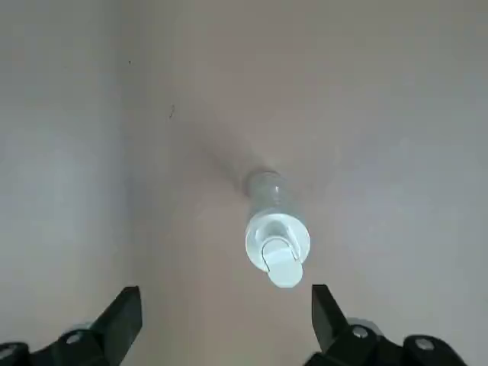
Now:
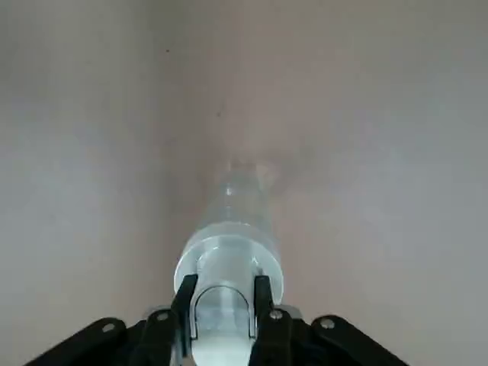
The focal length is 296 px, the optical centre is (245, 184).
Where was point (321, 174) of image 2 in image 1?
[254, 171]
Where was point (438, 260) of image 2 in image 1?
[357, 253]
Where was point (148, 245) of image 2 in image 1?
[107, 223]
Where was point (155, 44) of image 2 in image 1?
[119, 55]
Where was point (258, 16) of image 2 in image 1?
[204, 36]
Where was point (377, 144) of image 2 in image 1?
[302, 148]
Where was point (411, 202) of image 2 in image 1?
[332, 200]
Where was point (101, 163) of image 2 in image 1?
[71, 150]
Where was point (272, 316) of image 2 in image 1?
on the gripper
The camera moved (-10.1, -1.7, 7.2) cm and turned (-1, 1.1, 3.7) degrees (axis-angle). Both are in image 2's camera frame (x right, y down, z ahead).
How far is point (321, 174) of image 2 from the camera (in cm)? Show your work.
In image 1: (254, 171)
Lens distortion: small
Corrected for the turn = (254, 171) rotated by (1, -1.1, -3.7) degrees = (247, 165)
Shift in x = 247 - 321 = -74 px
Pixels from centre = 247 - 245 = 2 px
Depth = (focal length · move right - pixels from centre · move ahead) / shift = (296 · (-10.1) - 2 · 7.2) / (-74) = (-2989.6 - 14.4) / (-74) = -3004 / (-74) = 40.6 cm
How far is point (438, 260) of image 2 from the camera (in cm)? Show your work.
In image 1: (357, 253)
Lens distortion: small
Corrected for the turn = (357, 253) rotated by (1, -1.1, -3.7) degrees = (354, 240)
Shift in x = 354 - 438 = -84 px
Pixels from centre = 354 - 245 = 109 px
Depth = (focal length · move right - pixels from centre · move ahead) / shift = (296 · (-10.1) - 109 · 7.2) / (-84) = (-2989.6 - 784.8) / (-84) = -3774.4 / (-84) = 44.9 cm
